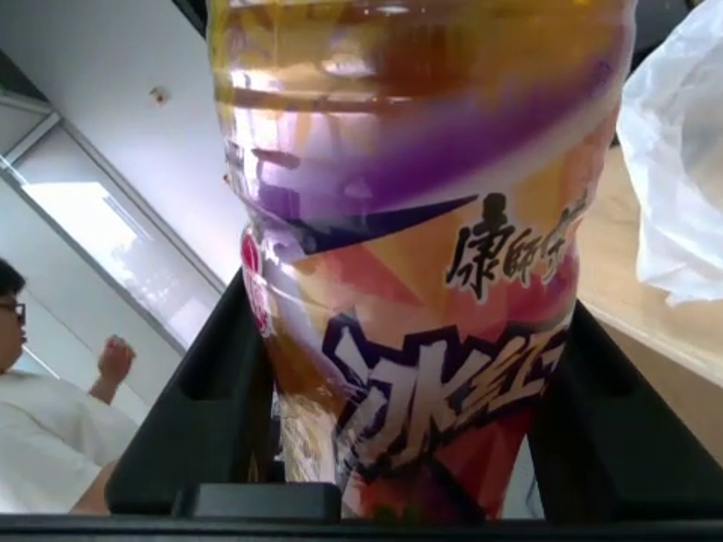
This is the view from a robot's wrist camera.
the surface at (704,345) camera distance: 38.3cm
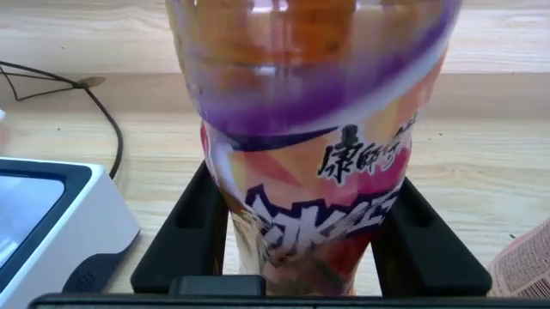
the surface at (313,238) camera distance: 7.9cm
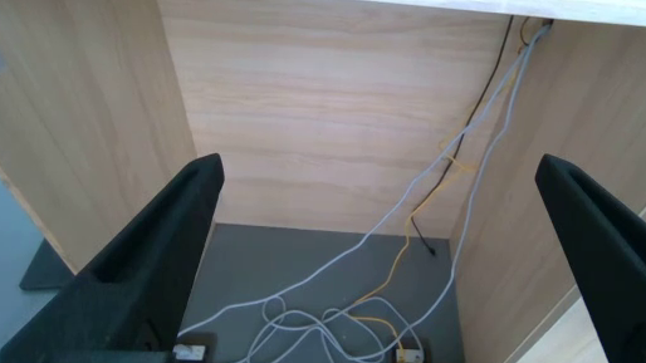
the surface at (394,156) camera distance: 109.1cm
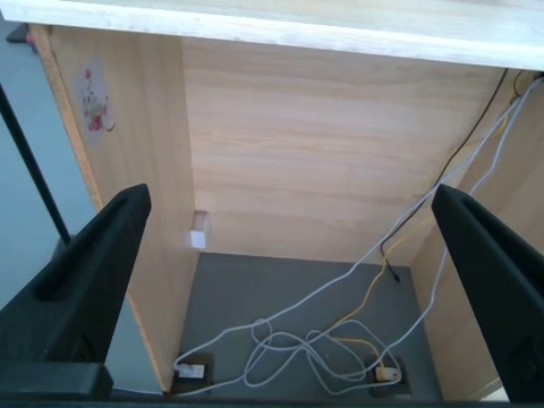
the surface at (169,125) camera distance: 74.1cm
